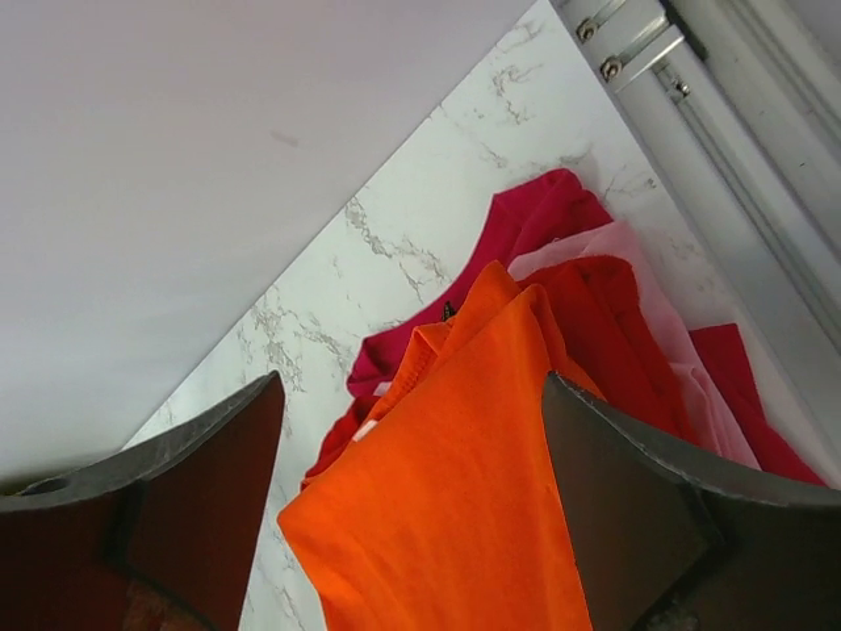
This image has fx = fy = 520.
### How far left/right must the TCP travel to sit in line with the orange shirt located at (460, 513) (mm)?
Right by 21 mm.

